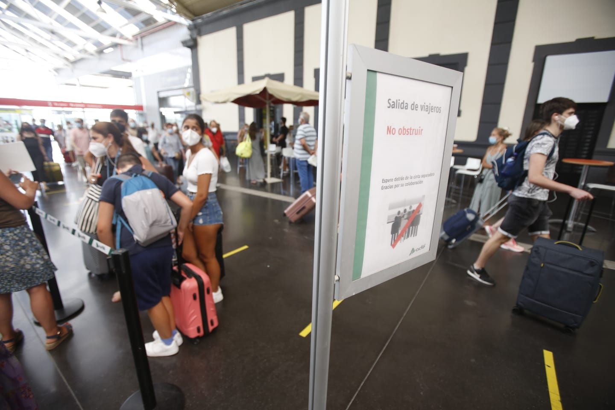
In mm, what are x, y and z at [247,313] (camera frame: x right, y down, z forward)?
(-536, 979, 2469)

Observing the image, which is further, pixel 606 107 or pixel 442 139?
pixel 606 107

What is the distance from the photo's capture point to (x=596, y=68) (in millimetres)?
6277

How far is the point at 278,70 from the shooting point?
36.5 ft

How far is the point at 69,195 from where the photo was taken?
648 cm

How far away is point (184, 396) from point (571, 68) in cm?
958

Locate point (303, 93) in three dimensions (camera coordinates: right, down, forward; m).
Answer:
(-0.11, -2.69, 6.61)

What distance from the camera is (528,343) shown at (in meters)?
2.17

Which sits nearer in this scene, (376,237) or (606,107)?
(376,237)

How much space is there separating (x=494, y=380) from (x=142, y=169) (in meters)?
2.72

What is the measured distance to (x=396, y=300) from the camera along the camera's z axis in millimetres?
2707

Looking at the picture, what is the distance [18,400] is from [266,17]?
1286 centimetres

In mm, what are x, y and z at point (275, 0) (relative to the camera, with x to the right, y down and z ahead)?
(-1220, -7749, 10375)

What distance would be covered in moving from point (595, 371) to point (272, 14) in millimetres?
12820

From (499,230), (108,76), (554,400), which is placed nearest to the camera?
(554,400)

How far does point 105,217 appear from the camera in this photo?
5.37 ft

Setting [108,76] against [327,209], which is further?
[108,76]

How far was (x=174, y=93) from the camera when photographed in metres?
16.9

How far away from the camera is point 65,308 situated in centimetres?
246

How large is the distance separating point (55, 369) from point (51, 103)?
511 inches

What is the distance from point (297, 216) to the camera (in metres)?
4.67

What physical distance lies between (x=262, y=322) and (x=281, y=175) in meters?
6.79

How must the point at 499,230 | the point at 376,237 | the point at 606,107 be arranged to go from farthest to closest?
the point at 606,107, the point at 499,230, the point at 376,237
